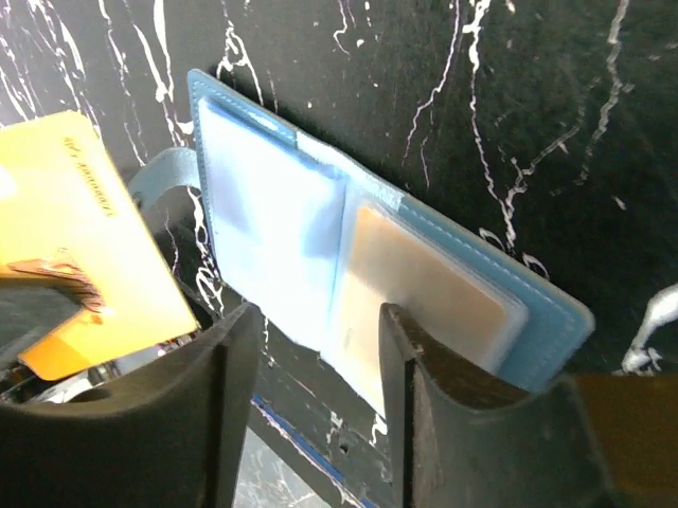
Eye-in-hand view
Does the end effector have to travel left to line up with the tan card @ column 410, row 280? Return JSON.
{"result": false}
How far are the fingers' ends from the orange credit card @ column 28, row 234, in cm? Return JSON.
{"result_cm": 8.4}
